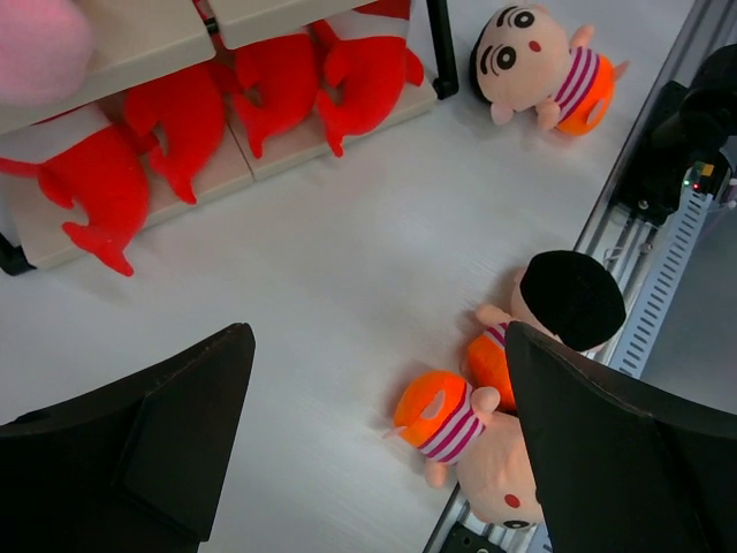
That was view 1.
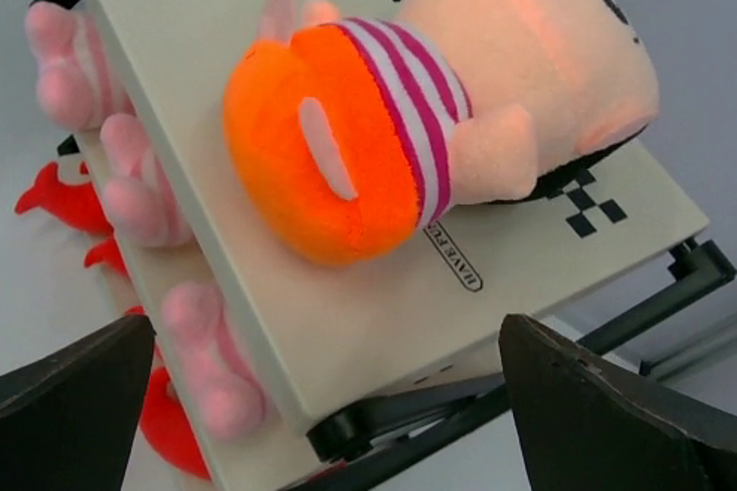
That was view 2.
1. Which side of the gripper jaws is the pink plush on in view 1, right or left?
Left
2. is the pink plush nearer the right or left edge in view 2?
Left
